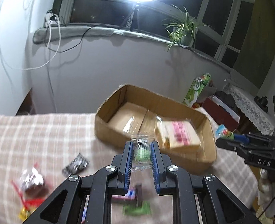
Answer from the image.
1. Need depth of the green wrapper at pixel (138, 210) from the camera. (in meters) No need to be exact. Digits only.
0.15
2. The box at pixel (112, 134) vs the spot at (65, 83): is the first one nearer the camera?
Yes.
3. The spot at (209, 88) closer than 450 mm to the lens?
No.
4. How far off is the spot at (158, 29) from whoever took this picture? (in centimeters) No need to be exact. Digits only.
120
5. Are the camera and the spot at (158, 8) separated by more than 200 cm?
No.
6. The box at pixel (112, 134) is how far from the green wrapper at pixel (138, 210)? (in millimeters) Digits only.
142
